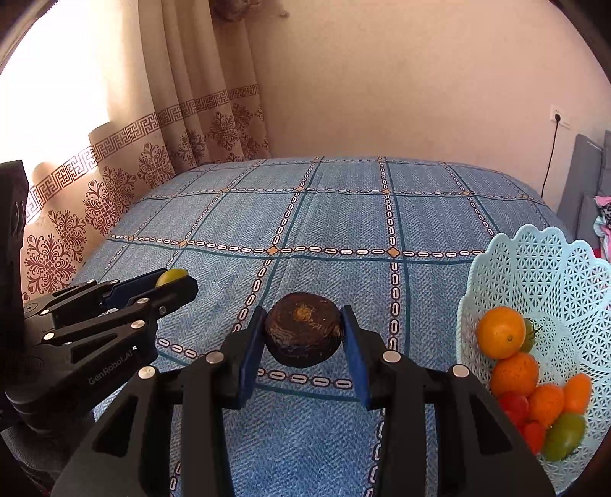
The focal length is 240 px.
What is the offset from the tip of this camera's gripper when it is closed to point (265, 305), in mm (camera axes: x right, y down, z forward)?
(-34, 10, 73)

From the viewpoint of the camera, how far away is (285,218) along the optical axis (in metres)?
0.294

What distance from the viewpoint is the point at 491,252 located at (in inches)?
5.46

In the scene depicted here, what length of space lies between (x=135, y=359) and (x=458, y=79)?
3.930 ft

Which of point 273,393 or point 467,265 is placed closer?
point 273,393

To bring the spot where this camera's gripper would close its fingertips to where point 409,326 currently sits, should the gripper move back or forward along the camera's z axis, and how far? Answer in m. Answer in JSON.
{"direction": "forward", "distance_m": 0.037}

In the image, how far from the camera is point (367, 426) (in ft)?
0.382

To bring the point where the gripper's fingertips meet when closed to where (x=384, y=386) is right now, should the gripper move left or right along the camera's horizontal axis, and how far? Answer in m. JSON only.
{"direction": "right", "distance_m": 0.027}

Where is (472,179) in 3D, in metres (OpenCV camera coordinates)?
(0.288, -0.124, 0.311)

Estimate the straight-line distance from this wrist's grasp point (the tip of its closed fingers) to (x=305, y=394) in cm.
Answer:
6.2

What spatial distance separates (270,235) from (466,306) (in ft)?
0.707

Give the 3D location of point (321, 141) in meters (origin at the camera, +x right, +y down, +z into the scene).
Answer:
(0.087, -0.523, 1.018)

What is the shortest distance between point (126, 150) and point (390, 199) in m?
0.629

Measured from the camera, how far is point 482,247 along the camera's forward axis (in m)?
0.201

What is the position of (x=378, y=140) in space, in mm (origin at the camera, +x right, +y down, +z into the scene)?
(343, -505, 940)

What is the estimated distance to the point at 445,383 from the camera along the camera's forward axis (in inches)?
2.49

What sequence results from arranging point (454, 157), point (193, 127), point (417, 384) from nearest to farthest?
point (417, 384) → point (193, 127) → point (454, 157)

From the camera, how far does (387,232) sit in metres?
0.244

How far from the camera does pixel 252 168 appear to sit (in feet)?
1.483

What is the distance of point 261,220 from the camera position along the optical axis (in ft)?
0.977

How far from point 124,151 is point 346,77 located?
2.880ft

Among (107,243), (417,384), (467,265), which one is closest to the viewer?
(417,384)

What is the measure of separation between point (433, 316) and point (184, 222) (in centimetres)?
33.5

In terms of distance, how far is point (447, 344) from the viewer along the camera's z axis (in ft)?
0.477

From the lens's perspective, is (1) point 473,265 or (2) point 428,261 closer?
(1) point 473,265

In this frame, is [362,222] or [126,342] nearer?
[126,342]

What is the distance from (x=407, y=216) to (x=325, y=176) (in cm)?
16.5
